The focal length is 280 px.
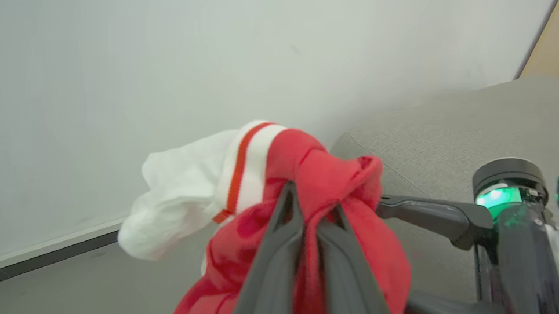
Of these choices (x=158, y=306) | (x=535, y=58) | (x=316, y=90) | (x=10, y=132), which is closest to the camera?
(x=10, y=132)

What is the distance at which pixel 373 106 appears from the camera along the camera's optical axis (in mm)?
986

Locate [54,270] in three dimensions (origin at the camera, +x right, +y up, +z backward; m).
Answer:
(-0.536, -0.271, -0.691)

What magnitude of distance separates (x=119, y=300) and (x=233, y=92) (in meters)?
0.542

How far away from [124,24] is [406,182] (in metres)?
0.586

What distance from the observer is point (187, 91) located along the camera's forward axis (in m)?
0.651

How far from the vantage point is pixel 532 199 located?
0.496 feet

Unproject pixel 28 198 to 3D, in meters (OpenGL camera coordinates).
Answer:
(-0.519, -0.086, -0.606)

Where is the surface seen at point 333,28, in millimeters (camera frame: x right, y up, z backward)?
(144, 338, -741)

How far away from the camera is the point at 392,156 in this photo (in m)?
0.546

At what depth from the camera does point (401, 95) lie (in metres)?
1.034

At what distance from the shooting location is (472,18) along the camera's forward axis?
99.1cm

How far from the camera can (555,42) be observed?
1.258 meters

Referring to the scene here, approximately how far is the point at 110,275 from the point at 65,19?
55.0 centimetres

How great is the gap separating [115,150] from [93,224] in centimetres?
21.1

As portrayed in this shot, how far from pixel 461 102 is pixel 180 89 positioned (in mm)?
679

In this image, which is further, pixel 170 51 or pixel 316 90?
pixel 316 90

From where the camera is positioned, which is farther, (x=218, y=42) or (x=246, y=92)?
(x=246, y=92)

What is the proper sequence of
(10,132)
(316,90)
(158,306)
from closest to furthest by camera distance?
(10,132), (158,306), (316,90)

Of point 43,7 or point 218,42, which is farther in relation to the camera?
point 218,42

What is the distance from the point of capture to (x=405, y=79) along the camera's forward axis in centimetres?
99.2

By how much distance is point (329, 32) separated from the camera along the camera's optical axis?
2.434ft

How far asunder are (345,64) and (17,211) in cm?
86.5
